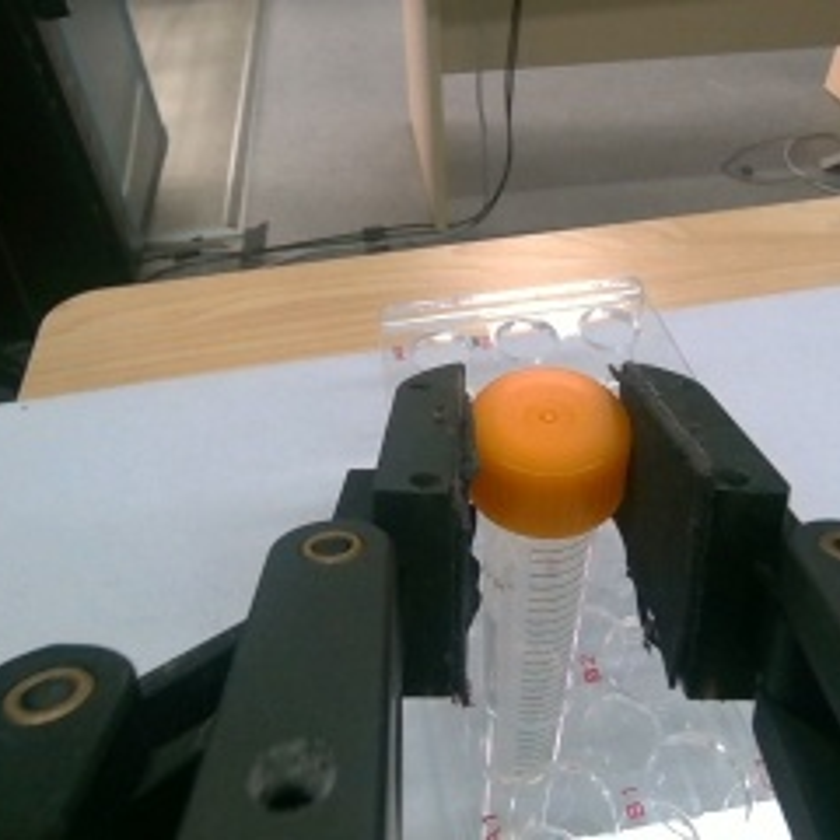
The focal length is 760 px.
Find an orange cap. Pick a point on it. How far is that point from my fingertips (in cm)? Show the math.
Where the fingertips would meet: at (532, 433), depth ≈ 11.2 cm
Orange cap: at (551, 418), depth ≈ 9.7 cm
Forward = object depth - fingertip depth = 9.7 - 11.2 = -1.5 cm
Right of the fingertips ≈ 0.1 cm
Down from the fingertips ≈ -0.2 cm
Straight-line distance = √(forward² + right² + down²) = √((-1.5)² + 0.1² + (-0.2)²) = 1.5 cm
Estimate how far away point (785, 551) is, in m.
0.07
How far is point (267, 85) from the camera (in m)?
2.22
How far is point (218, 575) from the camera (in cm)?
24.2
